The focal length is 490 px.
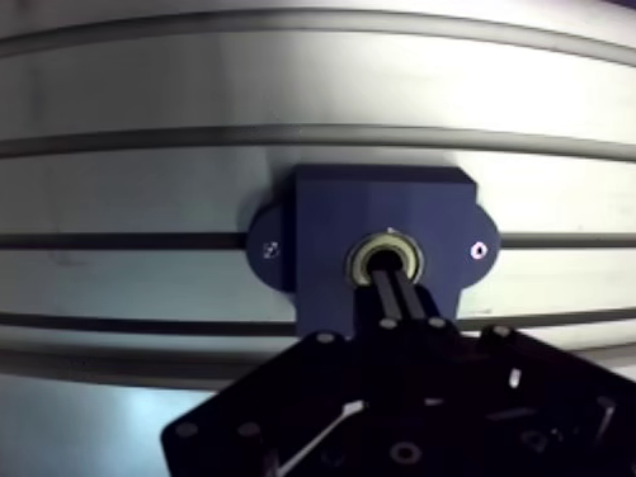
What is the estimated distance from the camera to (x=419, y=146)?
213 millimetres

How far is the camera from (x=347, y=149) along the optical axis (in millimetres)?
209

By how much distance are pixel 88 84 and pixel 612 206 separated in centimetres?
26.5

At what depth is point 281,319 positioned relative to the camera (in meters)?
0.24

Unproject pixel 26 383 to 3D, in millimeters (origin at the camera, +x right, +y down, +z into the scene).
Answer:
(-173, 87, 243)

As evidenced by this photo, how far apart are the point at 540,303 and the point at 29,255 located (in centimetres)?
27.6

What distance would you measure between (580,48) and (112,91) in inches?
8.53

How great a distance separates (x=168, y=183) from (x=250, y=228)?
0.141ft

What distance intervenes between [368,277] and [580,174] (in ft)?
0.40

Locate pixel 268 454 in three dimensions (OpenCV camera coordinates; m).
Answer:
(-0.011, 0.048, 0.100)

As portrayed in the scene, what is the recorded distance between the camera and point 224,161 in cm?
20.9

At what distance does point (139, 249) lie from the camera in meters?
0.23

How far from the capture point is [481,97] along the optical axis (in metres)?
0.20

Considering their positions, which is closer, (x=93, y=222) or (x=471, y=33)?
(x=471, y=33)

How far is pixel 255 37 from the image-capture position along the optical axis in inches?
7.36

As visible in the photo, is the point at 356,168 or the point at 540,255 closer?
the point at 356,168

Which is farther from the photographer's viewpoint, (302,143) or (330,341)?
(302,143)

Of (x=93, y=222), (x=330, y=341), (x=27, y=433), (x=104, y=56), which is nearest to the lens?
(x=330, y=341)

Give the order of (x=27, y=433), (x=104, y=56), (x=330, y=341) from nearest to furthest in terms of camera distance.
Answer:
(x=330, y=341)
(x=104, y=56)
(x=27, y=433)

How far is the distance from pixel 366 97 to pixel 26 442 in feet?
0.99

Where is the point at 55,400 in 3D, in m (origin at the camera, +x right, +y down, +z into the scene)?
(-0.156, 0.097, 0.248)

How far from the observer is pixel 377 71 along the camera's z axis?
195 millimetres

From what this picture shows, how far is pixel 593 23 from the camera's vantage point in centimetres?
18.6
